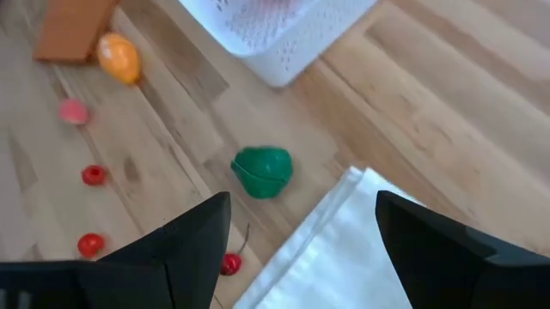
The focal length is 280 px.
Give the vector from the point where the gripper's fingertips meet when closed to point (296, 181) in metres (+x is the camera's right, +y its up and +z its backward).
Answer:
(0.005, -0.007, -0.161)

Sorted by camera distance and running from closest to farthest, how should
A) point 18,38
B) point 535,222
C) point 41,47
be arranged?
point 535,222, point 41,47, point 18,38

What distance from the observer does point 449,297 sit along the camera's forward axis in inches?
2.65

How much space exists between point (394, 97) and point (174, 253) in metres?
0.249

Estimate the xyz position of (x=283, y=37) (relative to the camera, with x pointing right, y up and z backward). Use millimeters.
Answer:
(2, 92, -216)

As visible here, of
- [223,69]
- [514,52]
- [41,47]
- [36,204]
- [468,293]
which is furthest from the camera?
[41,47]

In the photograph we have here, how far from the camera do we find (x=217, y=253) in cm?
9.0

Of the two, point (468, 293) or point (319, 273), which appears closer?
point (468, 293)

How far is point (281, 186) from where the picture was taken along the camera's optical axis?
0.255 meters

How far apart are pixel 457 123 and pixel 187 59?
29.5 cm

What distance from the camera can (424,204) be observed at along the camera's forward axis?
23.5 centimetres

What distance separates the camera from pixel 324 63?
28.6 centimetres

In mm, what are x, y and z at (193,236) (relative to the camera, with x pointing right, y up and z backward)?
(-22, -21, -71)

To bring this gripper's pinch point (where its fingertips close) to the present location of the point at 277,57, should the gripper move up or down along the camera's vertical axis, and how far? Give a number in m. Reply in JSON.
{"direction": "up", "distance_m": 0.101}

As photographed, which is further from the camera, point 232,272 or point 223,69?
point 223,69

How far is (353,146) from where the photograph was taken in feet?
0.858

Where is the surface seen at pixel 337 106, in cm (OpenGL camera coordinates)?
(5.6, 4.8, -27.3)

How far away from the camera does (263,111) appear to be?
294 mm

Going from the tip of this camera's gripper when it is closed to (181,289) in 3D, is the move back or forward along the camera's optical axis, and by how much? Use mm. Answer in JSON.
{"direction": "back", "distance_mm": 43}

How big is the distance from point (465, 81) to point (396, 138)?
3.08 inches

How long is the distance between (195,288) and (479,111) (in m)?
0.264

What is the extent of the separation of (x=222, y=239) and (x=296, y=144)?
19.0 cm

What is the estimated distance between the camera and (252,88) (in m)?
0.303

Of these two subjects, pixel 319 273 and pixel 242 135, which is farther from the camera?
pixel 242 135

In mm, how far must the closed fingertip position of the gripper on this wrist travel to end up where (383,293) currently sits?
159

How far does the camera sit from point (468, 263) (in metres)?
0.061
